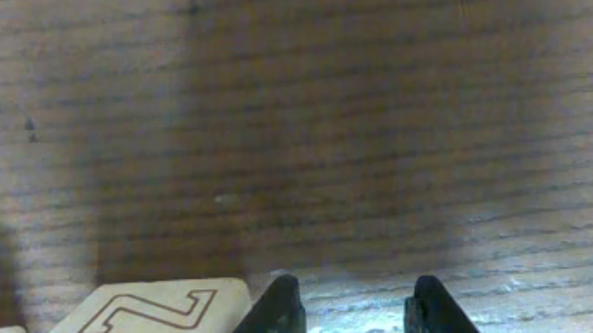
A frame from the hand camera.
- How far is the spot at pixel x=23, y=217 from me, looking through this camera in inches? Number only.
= 4.5
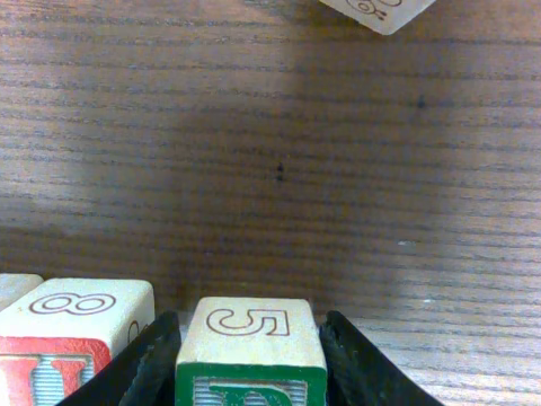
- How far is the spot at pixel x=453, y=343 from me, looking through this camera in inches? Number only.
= 4.1
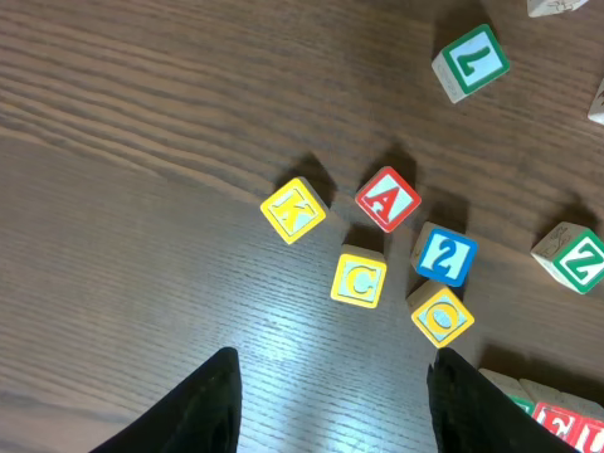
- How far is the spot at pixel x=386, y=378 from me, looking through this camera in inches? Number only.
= 11.3
